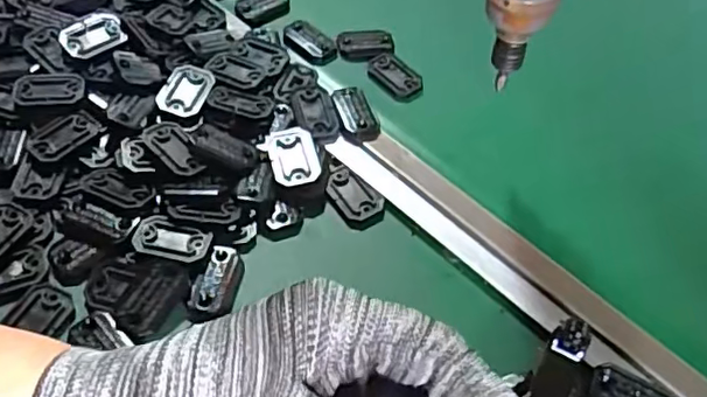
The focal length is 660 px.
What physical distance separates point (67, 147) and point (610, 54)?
724 mm

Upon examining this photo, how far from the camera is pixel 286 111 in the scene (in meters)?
0.442

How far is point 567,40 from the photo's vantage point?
2.954 feet

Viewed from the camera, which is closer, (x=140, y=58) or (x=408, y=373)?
(x=408, y=373)

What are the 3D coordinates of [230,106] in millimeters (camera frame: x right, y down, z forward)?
(-80, -59, 428)

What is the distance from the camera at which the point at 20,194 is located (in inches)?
15.23

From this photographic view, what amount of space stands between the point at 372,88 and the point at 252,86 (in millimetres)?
90

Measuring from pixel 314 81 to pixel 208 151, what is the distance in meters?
0.097

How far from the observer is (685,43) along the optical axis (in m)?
0.842

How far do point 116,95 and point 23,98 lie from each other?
0.055 meters

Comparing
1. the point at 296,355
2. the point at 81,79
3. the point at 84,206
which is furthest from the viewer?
the point at 81,79

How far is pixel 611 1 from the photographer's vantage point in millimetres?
852

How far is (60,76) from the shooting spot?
426 mm

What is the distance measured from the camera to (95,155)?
0.407 meters

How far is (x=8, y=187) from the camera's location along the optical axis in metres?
0.390

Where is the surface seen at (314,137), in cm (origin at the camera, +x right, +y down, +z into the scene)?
(-2.6, -4.0, 43.4)

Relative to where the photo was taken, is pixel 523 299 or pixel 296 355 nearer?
pixel 296 355

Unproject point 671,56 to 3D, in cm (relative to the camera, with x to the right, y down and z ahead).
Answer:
(40.9, -18.2, 85.0)

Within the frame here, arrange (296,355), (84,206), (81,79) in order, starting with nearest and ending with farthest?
(296,355) < (84,206) < (81,79)

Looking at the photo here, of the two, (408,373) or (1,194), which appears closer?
(408,373)

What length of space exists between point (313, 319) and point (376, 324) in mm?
20

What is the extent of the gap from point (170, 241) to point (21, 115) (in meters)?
0.131

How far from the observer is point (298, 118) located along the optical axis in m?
0.439
